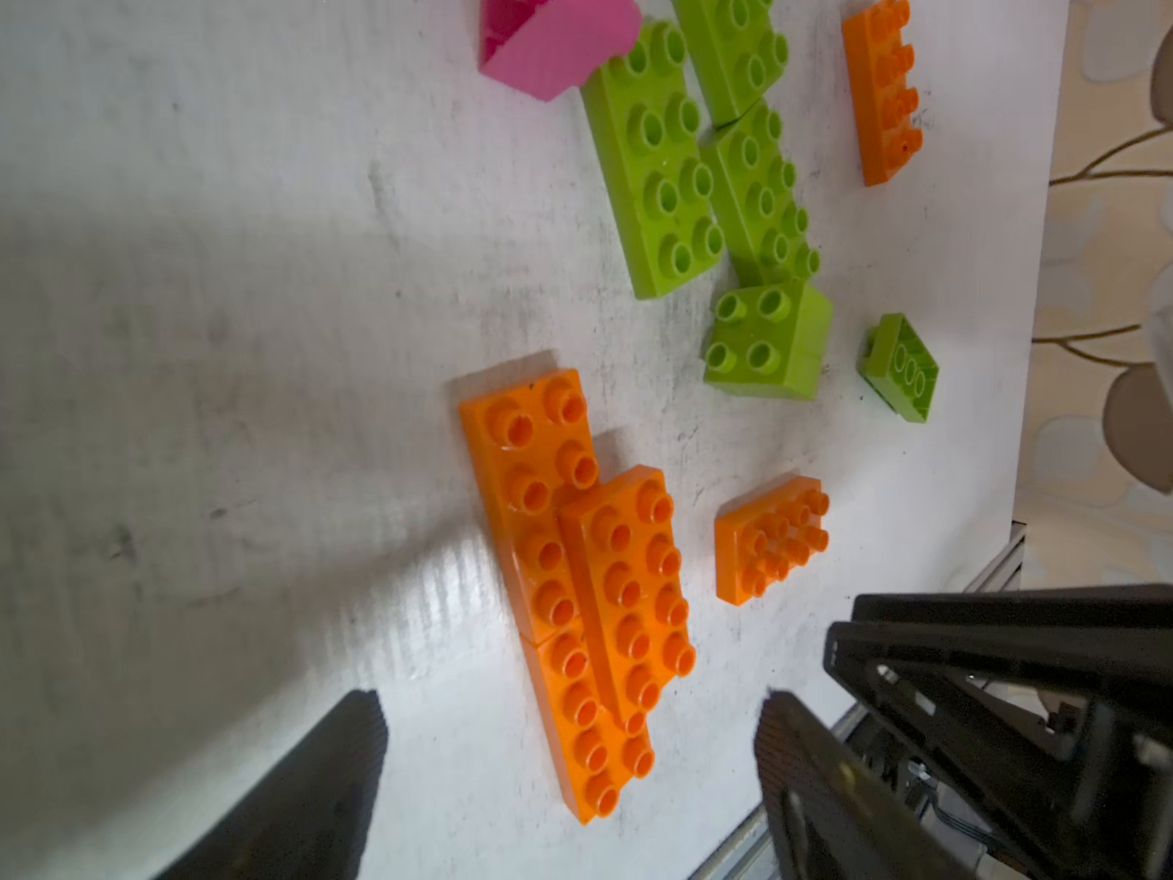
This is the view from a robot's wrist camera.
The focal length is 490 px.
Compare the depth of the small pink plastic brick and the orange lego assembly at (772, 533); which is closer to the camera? the small pink plastic brick
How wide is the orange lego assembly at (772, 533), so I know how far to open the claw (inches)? 1.2in
